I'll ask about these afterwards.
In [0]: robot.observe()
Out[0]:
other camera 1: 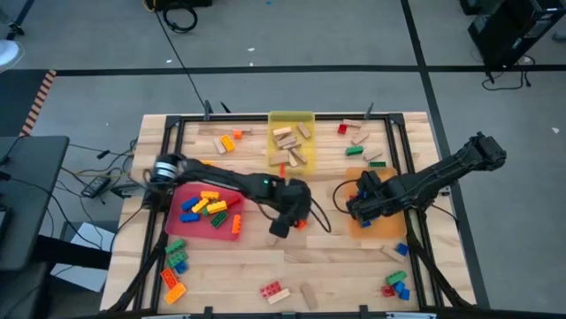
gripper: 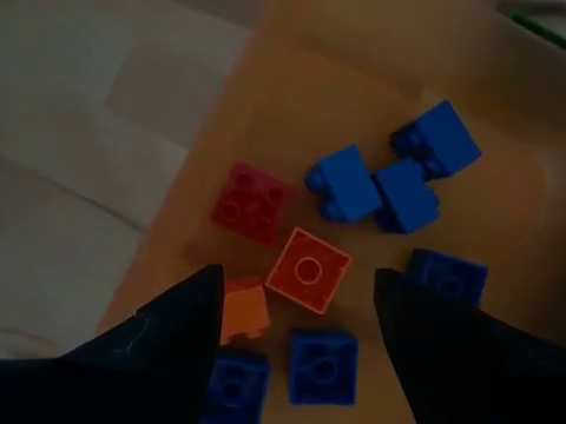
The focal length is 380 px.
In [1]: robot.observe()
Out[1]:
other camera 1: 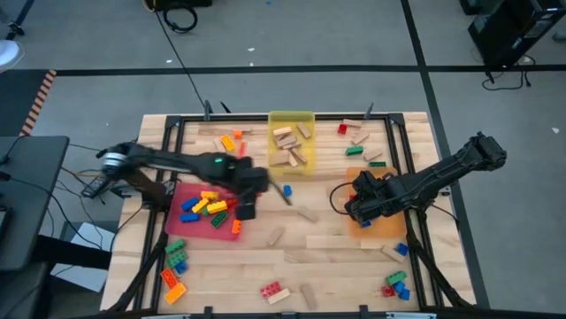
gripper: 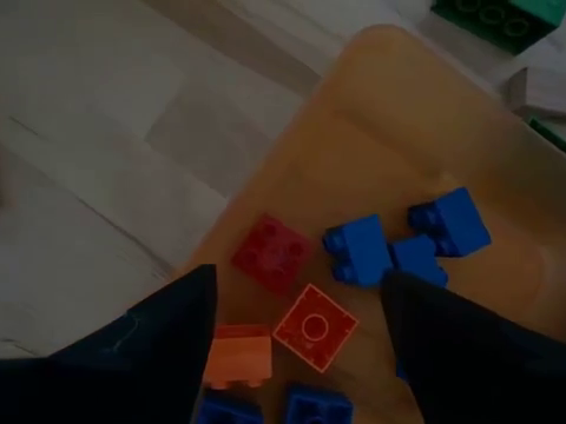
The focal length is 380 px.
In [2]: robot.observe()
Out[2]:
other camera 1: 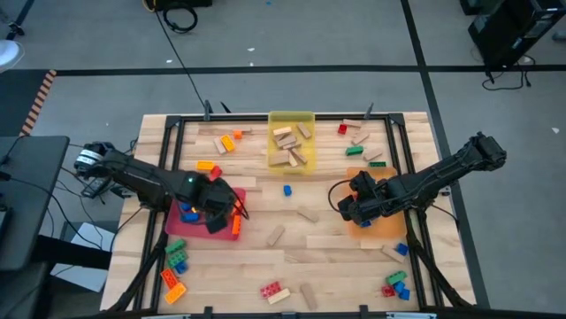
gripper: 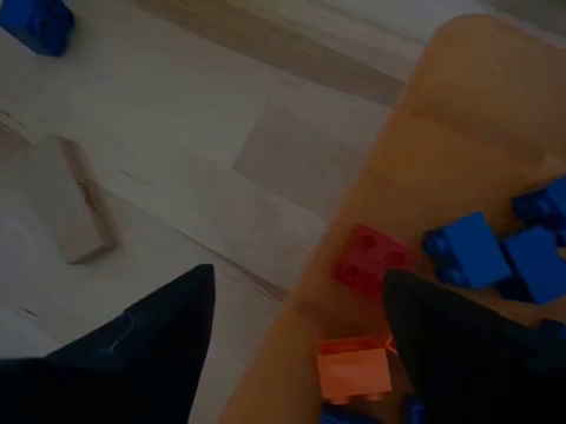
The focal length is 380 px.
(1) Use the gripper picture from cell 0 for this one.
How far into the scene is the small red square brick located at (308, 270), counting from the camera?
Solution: 0.187 m
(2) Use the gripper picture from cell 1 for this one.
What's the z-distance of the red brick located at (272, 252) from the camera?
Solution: 0.191 m
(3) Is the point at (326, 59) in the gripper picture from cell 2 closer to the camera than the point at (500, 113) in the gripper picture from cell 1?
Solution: no
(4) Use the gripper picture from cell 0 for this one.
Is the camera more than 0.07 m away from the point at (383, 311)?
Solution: yes
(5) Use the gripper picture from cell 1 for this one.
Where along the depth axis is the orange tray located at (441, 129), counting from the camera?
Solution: 0.199 m
